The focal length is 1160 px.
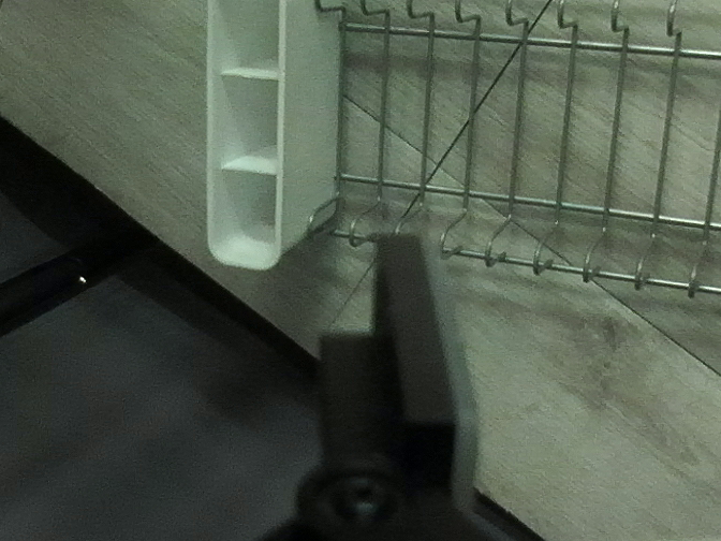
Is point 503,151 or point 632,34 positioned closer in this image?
point 632,34

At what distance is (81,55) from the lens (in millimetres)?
756

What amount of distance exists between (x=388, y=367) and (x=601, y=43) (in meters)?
0.544

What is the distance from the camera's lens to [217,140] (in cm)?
62.6

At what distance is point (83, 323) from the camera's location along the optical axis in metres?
0.764

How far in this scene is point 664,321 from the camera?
0.665 metres

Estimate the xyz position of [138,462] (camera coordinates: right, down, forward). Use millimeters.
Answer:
(-133, 114, 683)

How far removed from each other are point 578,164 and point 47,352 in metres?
0.348

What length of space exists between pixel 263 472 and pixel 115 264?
20.4 cm

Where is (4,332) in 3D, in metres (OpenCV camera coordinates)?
(-0.227, 0.039, 0.726)

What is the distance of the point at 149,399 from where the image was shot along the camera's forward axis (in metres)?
0.733

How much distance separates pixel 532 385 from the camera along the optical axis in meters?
0.706

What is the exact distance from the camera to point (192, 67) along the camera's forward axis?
72.8cm

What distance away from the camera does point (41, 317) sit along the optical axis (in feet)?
2.468

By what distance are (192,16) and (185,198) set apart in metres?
0.118

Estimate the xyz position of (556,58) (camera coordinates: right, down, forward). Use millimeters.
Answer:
(106, -116, 644)

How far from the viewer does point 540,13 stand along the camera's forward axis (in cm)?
63.9

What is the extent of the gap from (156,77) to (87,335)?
6.88 inches

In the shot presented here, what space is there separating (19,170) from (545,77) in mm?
400
